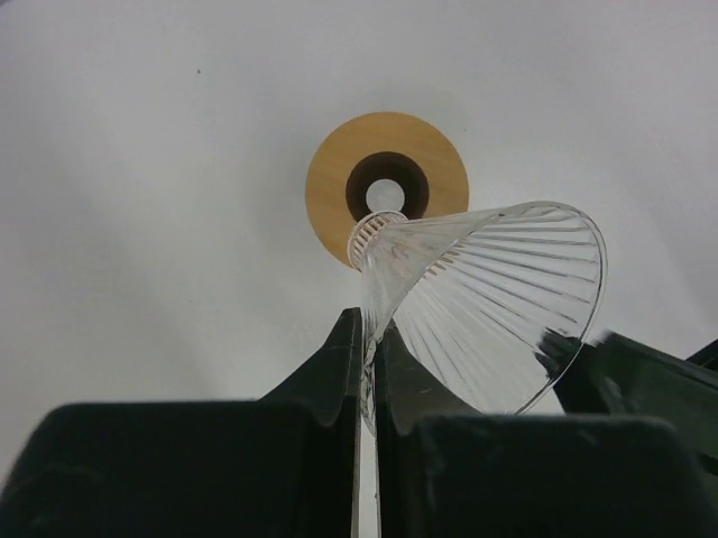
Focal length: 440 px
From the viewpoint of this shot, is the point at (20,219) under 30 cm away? nope
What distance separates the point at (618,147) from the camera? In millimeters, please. 472 mm.
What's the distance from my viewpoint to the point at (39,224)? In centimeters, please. Its depth is about 45.3 cm.
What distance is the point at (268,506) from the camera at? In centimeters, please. That's 3.0 cm.
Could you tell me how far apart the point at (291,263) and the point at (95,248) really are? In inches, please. Straight line: 8.1 in.
